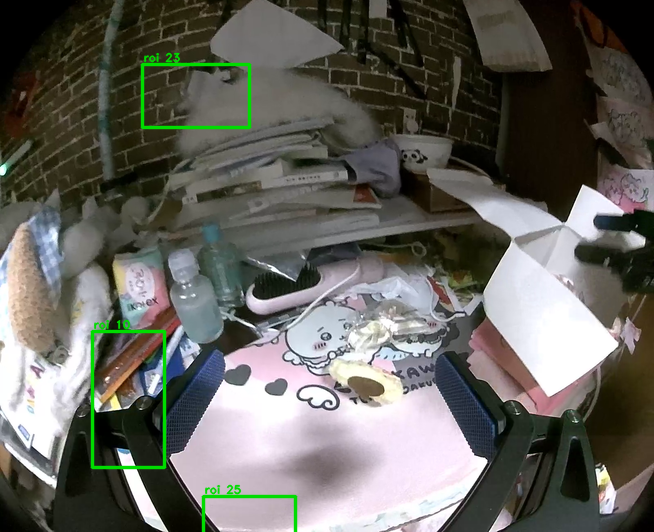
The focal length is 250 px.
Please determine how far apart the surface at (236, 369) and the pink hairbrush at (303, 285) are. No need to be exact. 13 cm
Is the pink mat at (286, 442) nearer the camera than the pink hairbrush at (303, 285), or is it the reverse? the pink mat
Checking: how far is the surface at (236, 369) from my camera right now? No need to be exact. 24 cm
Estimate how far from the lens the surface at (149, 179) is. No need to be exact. 52 cm
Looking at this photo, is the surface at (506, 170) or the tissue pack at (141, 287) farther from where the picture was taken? the surface at (506, 170)
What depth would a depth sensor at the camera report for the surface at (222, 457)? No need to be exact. 16 cm
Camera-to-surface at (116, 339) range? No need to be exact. 23 cm
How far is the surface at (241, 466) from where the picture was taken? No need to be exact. 15 cm
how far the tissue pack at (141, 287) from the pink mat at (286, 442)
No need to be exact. 24 cm
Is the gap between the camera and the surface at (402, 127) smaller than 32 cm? no
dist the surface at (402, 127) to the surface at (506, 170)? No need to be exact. 39 cm
